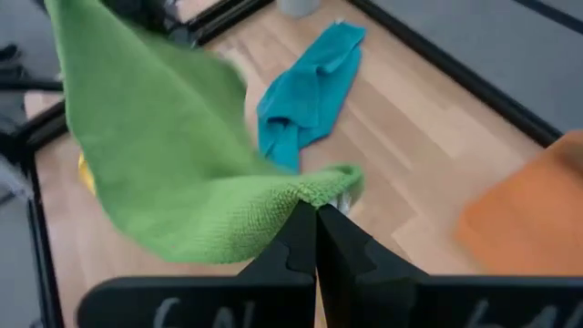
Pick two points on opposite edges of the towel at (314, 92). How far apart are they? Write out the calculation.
Physical size ~ 12.0 cm
Edge pixels: (280, 76), (341, 106)
Size in the image = sqrt((341 - 280)**2 + (106 - 76)**2) = 68 px
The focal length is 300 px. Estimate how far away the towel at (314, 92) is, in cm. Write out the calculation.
Depth = focal length * physical size / size in the image = 300 * 12.0 / 68 = 52.9 cm
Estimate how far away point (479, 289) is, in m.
0.035
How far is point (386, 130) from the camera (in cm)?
46.5
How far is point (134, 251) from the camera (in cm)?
47.2
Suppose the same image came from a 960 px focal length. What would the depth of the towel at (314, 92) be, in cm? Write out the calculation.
Depth = focal length * physical size / size in the image = 960 * 12.0 / 68 = 169.4 cm
